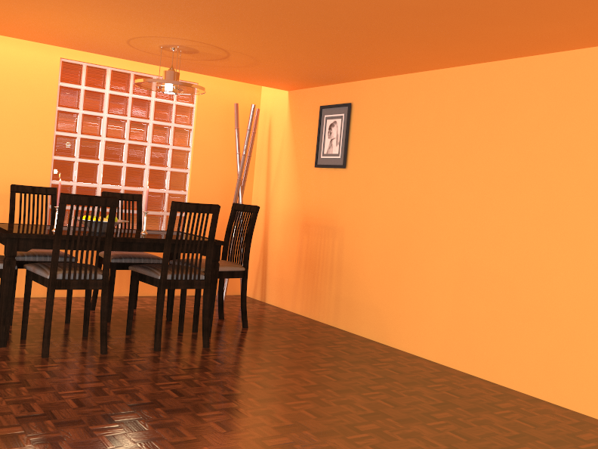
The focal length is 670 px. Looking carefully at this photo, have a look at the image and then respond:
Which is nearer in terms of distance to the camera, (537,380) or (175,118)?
(537,380)

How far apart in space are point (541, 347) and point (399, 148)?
1.53 metres

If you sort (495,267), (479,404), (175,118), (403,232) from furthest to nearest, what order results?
(175,118)
(403,232)
(495,267)
(479,404)

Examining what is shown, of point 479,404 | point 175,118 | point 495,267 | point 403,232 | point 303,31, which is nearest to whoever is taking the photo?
point 479,404

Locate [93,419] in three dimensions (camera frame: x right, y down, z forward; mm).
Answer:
(-757, 718, 2487)

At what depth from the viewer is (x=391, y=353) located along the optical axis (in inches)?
159

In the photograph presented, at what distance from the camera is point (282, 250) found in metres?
5.28

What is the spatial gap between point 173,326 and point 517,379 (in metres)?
2.06

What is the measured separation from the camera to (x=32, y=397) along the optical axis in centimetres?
268

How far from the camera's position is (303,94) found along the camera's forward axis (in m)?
5.16

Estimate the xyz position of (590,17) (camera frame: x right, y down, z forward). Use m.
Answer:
(1.18, -0.84, 2.69)

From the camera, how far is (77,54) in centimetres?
480

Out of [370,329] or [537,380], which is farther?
[370,329]

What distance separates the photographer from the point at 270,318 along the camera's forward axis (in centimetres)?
479

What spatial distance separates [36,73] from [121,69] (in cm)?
62

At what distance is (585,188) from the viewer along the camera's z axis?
10.4ft

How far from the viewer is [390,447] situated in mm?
2483

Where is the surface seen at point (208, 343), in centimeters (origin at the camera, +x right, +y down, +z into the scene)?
(-50, 66, 375)

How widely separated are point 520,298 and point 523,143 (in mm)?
801

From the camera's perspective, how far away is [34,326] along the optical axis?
153 inches

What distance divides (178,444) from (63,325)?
1.94 m

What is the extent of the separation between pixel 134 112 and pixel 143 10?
1959 mm

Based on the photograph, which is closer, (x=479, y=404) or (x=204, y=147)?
(x=479, y=404)
